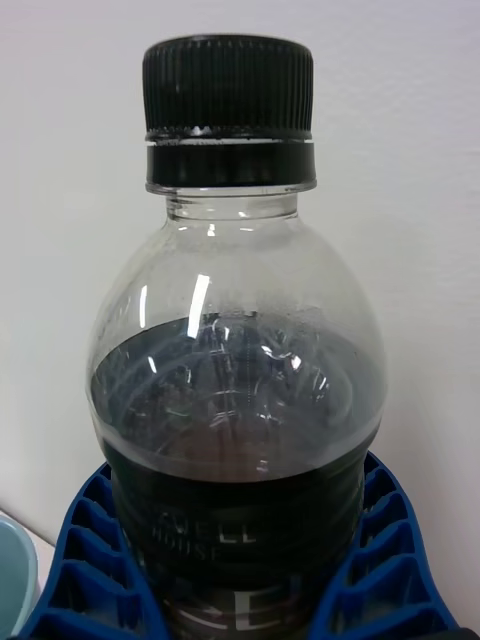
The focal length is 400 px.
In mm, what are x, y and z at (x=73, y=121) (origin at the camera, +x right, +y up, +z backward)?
(-101, 126, -243)

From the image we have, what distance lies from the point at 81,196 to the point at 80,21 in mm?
97

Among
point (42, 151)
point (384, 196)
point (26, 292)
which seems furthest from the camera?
point (26, 292)

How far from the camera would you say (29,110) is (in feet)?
0.812

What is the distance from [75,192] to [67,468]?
0.274 meters

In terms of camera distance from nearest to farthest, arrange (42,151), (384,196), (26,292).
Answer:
(384,196), (42,151), (26,292)

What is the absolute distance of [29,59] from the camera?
23.4 cm

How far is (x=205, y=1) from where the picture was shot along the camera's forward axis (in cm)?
19.6

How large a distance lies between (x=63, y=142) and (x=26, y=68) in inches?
1.77

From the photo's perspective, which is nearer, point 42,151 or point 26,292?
point 42,151

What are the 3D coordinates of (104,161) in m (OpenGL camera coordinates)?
(-0.083, 0.102, -0.247)

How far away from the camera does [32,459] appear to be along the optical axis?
41.0 cm

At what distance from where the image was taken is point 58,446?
0.386m

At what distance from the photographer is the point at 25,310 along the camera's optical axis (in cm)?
33.3

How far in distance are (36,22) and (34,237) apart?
13.4cm

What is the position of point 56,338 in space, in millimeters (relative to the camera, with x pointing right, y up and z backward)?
(-150, -13, -328)

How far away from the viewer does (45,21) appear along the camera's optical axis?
0.224 meters

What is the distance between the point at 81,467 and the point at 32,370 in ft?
0.348

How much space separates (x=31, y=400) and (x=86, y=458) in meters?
0.078

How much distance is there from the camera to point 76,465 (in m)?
0.384

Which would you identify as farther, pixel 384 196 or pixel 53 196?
pixel 53 196

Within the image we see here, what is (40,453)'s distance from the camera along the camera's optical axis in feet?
1.315
